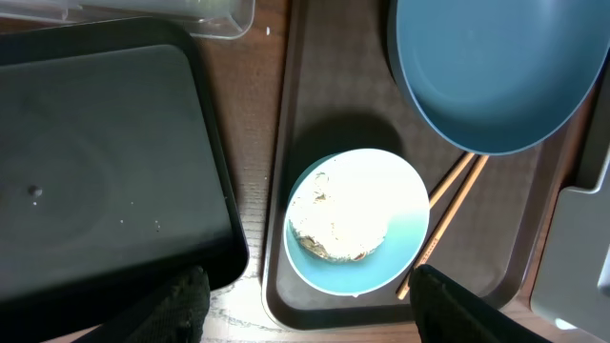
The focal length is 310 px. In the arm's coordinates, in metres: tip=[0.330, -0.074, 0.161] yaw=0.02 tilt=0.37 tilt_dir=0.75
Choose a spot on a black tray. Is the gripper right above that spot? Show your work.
Black tray: at (48, 313)
Spot straight below the gripper: (249, 170)
Gap right in the image ≈ -0.153 m
Gap up in the image ≈ -0.101 m
Image right, in the arm's axes = (cos(yaw), sin(yaw)) = (cos(0.02), sin(0.02)) = (1.000, 0.020)
Image up, in the arm's axes = (-sin(yaw), cos(yaw)) = (-0.020, 1.000)
Move = gap right × image right + gap up × image up = -0.153 × (1.000, 0.020) + (-0.101) × (-0.020, 1.000) = (-0.151, -0.104) m
Target = tip + move = (0.330, -0.074) + (-0.151, -0.104) = (0.179, -0.178) m
Length of the move = √((-0.151)² + (-0.104)²) = 0.183 m
Lined up (within 0.02 m)? 0.183 ≥ 0.02, so no
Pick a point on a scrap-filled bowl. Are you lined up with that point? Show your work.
Scrap-filled bowl: at (358, 205)
Spot straight below the gripper: (249, 170)
Gap right in the image ≈ 0.092 m
Gap up in the image ≈ -0.032 m
Image right, in the arm's axes = (cos(yaw), sin(yaw)) = (cos(0.02), sin(0.02)) = (1.000, 0.020)
Image up, in the arm's axes = (-sin(yaw), cos(yaw)) = (-0.020, 1.000)
Move = gap right × image right + gap up × image up = 0.092 × (1.000, 0.020) + (-0.032) × (-0.020, 1.000) = (0.093, -0.030) m
Target = tip + move = (0.330, -0.074) + (0.093, -0.030) = (0.423, -0.104) m
Length of the move = √(0.093² + (-0.030)²) = 0.098 m
Lined up (within 0.02 m)? 0.098 ≥ 0.02, so no
